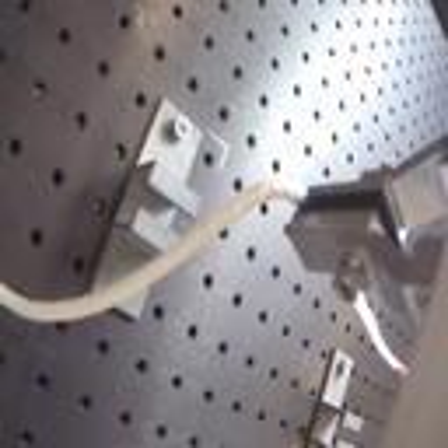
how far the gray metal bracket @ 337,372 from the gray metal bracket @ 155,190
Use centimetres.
18.8 centimetres
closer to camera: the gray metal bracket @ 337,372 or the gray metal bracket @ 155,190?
the gray metal bracket @ 155,190
